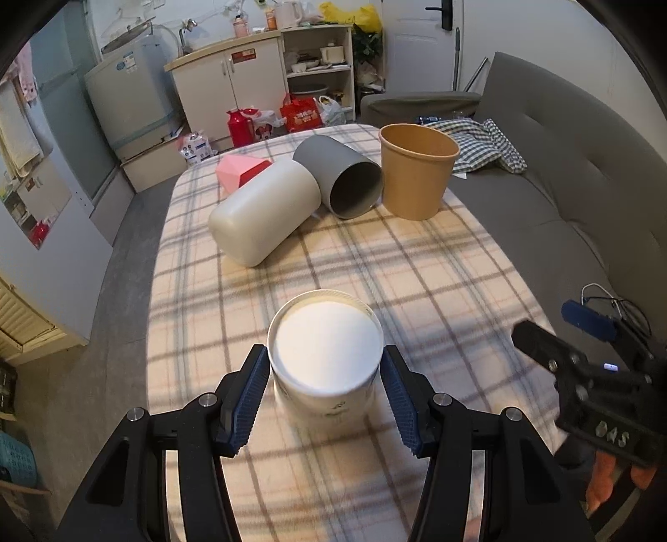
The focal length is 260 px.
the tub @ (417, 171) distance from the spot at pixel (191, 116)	174.6 centimeters.
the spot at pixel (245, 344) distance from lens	20.7 centimeters.
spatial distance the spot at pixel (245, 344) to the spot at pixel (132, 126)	179.3 centimeters.
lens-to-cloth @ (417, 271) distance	23.3 centimeters.
